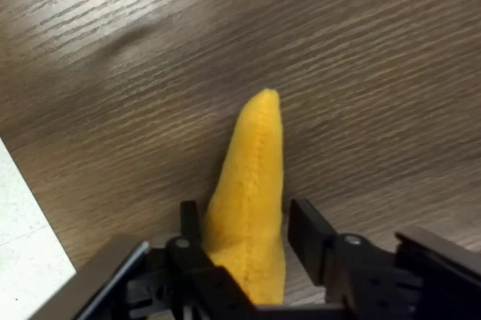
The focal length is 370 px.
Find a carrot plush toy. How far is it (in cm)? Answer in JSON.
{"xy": [242, 225], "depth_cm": 14.8}
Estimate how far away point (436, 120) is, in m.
0.17
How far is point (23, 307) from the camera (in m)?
1.02
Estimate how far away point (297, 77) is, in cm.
16.3
